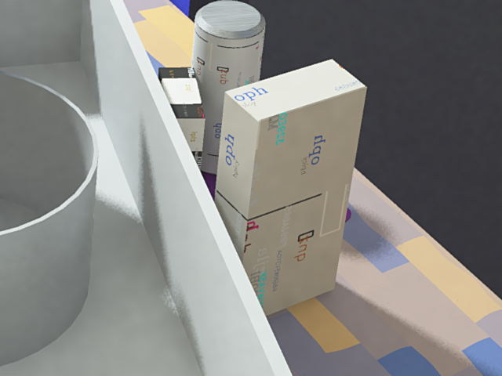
Q: For the log: distance between the box @ (289, 178) and the surface at (259, 93), in cm?
A: Approx. 6.4 centimetres
Q: farther from camera: the surface at (259, 93) than the surface at (352, 256)? Reply YES or NO.
A: NO
Q: Need depth of the surface at (252, 127) from the camera. Answer in cm.
A: Approx. 98.8 centimetres
